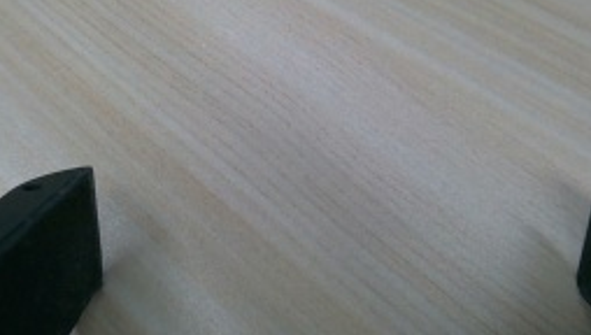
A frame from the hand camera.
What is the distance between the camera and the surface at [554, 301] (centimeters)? 9.6 cm, roughly.
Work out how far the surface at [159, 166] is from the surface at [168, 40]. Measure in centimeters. My estimate is 3.3 cm.
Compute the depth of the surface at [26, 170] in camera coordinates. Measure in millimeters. It's roughly 105 mm from the lens.
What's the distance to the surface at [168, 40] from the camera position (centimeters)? 12.0 cm from the camera.
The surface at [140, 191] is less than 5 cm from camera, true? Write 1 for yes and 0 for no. 0
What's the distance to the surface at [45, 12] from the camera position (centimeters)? Close to 12.3 cm.
